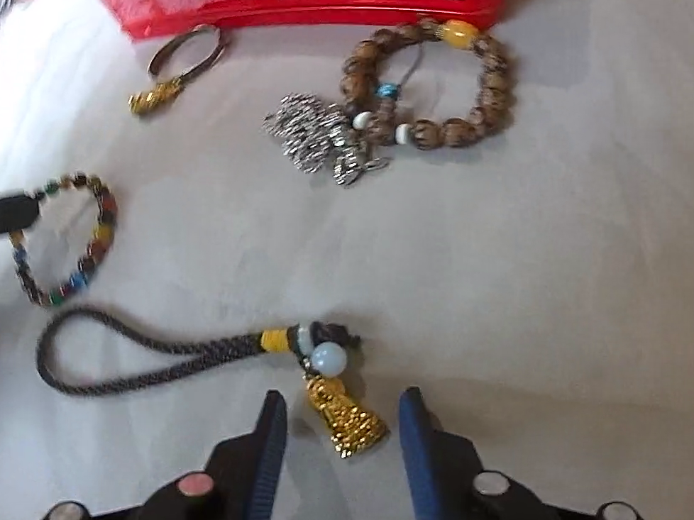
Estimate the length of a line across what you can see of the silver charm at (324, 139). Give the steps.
Real span ≈ 2.8 cm
Edges: (294, 164), (349, 119)
Apparent span = √((349 - 294)² + (164 - 119)²) = 71 px
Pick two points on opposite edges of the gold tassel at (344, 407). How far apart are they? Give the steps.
Real span ≈ 2.4 cm
Edges: (328, 378), (367, 449)
Apparent span = √((367 - 328)² + (449 - 378)²) = 81 px
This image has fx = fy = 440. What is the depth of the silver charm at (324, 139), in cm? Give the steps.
Depth = focal length × real span / apparent span = 440 × 2.8 / 71 = 17.4 cm
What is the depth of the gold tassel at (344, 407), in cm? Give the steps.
Depth = focal length × real span / apparent span = 440 × 2.4 / 81 = 13.0 cm
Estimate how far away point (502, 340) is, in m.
0.123
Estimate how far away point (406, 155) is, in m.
0.152
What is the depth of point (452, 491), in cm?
7.4
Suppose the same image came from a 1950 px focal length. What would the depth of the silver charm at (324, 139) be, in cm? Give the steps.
Depth = focal length × real span / apparent span = 1950 × 2.8 / 71 = 76.9 cm
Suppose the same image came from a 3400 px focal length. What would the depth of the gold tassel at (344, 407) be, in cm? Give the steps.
Depth = focal length × real span / apparent span = 3400 × 2.4 / 81 = 100.7 cm
